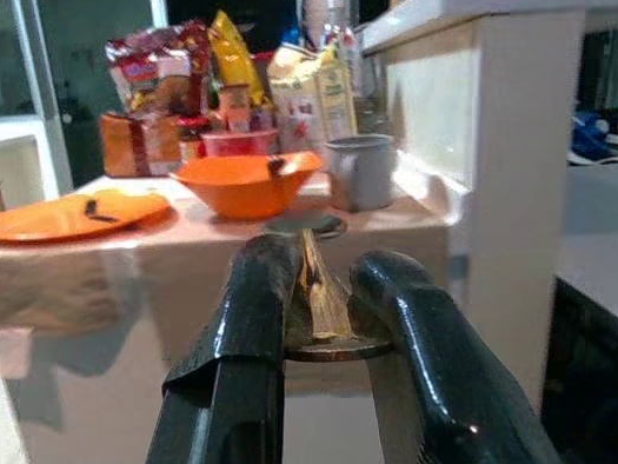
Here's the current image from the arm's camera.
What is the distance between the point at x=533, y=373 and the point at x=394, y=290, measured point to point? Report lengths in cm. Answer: 57.4
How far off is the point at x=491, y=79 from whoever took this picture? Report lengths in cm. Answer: 44.9
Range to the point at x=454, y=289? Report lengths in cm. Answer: 53.3
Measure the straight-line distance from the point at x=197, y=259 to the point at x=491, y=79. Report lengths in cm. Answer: 34.0
